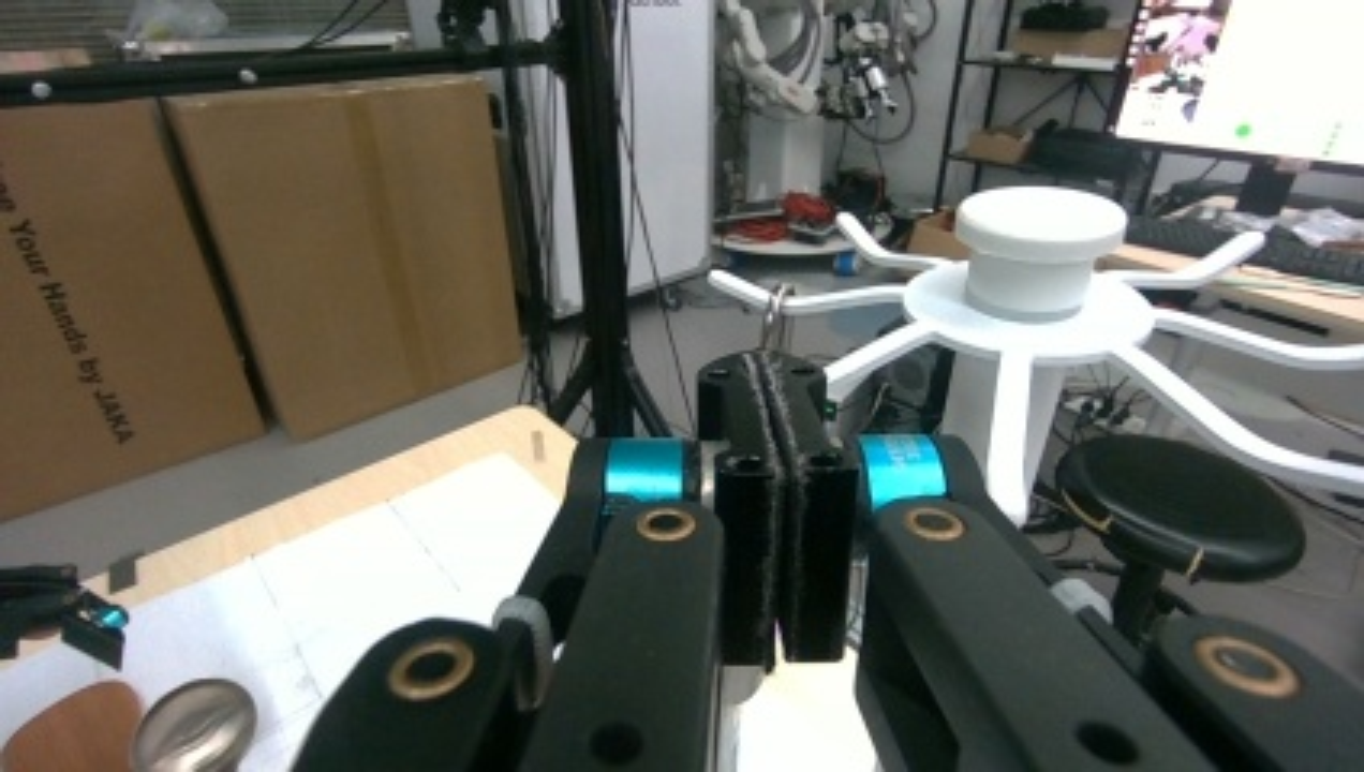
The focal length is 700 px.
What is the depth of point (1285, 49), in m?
1.245
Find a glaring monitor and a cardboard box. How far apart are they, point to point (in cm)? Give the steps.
Glaring monitor: pixel (1243, 88), depth ≈ 131.9 cm
Cardboard box: pixel (342, 168), depth ≈ 179.8 cm
Offset in the image plane ≈ 194.5 cm
Depth offset = 179.8 - 131.9 = 47.9 cm
Straight-line distance = sqrt(offset in the image plane^2 + depth offset^2) = sqrt(194.5^2 + 47.9^2) = 200.3 cm
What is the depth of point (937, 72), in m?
3.177
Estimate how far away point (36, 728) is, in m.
0.497
